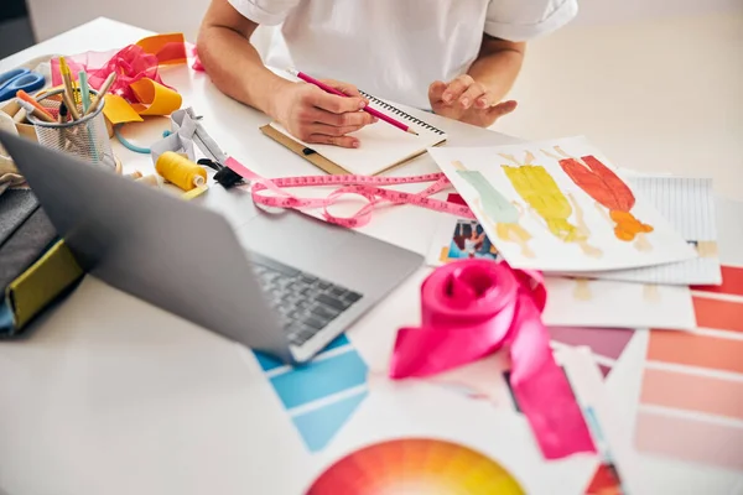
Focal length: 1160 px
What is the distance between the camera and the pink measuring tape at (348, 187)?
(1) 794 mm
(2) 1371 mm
2
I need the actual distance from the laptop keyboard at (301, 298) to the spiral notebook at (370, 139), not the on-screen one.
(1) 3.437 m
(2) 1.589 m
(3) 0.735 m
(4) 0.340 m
4
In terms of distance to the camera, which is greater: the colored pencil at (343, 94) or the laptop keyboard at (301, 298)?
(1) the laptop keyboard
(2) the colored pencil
2
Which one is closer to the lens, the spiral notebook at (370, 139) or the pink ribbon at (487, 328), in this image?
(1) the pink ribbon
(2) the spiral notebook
1
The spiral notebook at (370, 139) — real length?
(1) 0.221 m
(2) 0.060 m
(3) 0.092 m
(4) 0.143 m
1
